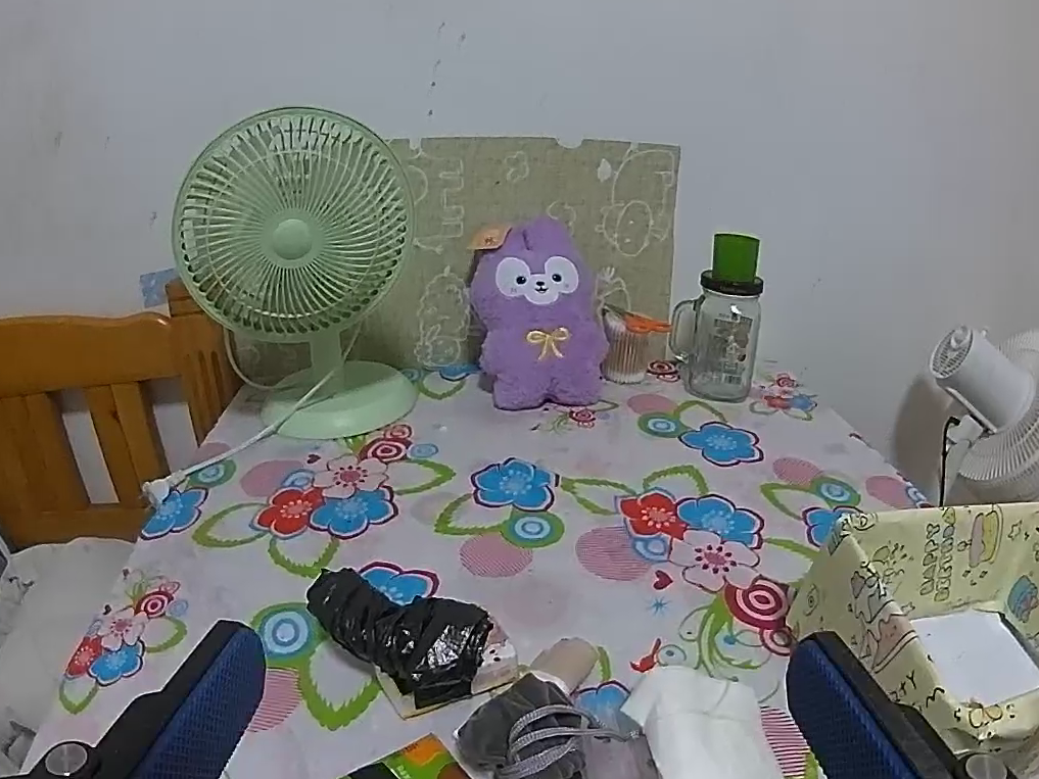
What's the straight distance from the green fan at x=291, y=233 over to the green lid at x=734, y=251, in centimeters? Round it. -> 45
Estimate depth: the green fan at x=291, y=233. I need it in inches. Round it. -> 19
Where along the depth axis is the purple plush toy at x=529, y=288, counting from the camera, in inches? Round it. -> 26
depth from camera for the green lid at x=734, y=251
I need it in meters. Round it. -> 0.63
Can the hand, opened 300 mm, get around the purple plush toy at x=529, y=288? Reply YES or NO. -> YES
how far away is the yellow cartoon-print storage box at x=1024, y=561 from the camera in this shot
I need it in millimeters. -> 339
